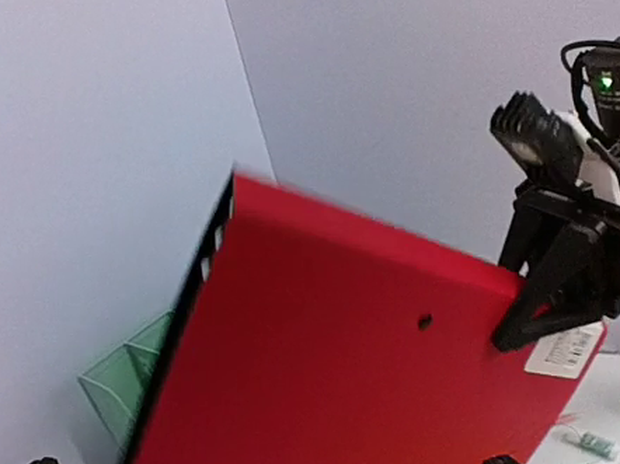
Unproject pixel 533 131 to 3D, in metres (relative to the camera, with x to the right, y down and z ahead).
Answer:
(0.111, -0.050, 0.216)

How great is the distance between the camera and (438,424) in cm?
25.5

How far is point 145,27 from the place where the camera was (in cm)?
71.6

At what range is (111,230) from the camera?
675mm

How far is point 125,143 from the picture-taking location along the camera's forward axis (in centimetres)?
69.6

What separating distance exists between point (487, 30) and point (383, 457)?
64.9 centimetres

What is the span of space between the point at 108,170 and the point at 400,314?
0.587 metres

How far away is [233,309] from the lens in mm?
181

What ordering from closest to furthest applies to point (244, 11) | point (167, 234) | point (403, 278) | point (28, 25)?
1. point (403, 278)
2. point (28, 25)
3. point (167, 234)
4. point (244, 11)

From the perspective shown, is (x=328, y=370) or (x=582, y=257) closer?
(x=328, y=370)

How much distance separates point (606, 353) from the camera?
2.391ft

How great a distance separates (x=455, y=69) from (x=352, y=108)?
0.206m

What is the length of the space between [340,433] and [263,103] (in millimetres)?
811

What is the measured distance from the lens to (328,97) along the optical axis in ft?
2.827

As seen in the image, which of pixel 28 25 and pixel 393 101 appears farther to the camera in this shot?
pixel 393 101

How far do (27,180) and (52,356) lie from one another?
249mm

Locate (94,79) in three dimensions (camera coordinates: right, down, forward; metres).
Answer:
(-0.320, -0.234, 0.644)

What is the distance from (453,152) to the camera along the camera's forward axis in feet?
2.554

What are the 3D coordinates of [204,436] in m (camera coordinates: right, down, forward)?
(-0.047, 0.093, 0.199)

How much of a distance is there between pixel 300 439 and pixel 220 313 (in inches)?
3.42

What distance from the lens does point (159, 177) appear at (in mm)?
751

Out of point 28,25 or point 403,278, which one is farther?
point 28,25

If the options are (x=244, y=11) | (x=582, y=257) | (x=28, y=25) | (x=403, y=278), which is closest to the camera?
(x=403, y=278)
